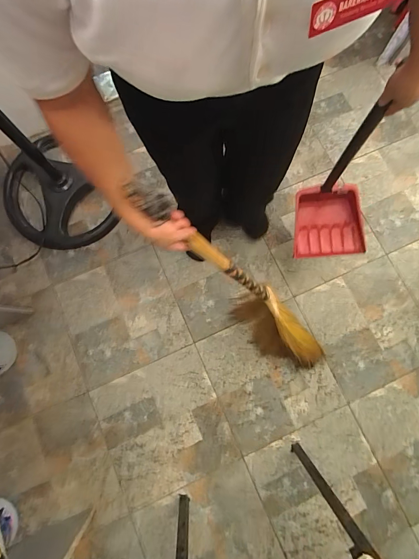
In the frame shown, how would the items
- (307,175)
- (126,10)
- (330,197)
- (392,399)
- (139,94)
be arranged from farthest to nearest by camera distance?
1. (307,175)
2. (392,399)
3. (330,197)
4. (139,94)
5. (126,10)

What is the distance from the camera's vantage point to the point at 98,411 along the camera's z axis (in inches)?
44.14

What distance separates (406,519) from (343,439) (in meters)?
0.312

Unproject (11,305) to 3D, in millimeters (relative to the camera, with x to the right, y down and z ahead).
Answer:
(-745, 96, 1170)

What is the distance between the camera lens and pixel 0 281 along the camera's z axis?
1209mm

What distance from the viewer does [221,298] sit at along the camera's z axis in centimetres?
118.3

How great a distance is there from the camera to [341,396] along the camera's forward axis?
1147mm

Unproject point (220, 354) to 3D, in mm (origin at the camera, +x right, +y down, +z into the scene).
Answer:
(38, 268, 1157)

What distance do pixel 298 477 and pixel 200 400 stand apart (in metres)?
0.406

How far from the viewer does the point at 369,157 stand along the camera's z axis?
1.290 m

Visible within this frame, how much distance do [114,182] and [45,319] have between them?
0.925 metres

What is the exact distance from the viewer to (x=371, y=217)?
49.58 inches

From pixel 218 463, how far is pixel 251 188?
0.911 meters

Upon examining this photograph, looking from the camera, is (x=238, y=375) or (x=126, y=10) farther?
(x=238, y=375)

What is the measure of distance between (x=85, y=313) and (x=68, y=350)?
142 mm

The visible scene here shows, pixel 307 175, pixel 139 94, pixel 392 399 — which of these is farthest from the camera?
pixel 307 175

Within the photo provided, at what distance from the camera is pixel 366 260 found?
1248mm

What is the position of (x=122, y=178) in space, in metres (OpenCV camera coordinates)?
(-0.124, -0.144, 0.436)

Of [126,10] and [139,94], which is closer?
[126,10]

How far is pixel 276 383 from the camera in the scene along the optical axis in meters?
1.150

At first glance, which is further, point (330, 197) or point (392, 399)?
point (392, 399)

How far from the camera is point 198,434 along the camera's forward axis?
1114 mm

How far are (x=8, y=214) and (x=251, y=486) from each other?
1.346m
